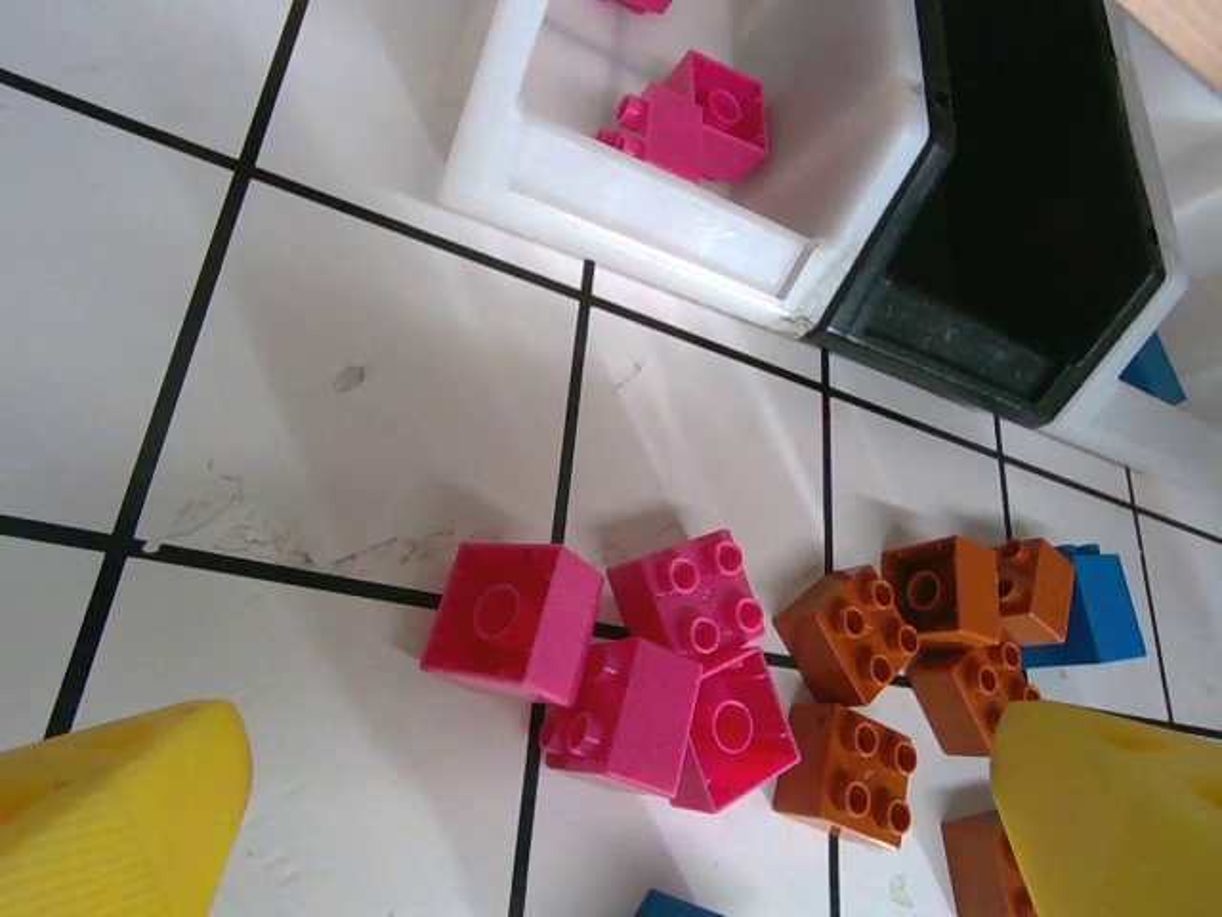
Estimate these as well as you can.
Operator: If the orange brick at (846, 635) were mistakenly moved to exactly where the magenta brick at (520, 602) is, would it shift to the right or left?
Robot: left
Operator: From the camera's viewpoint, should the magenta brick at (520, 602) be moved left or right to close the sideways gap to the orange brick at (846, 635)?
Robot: right
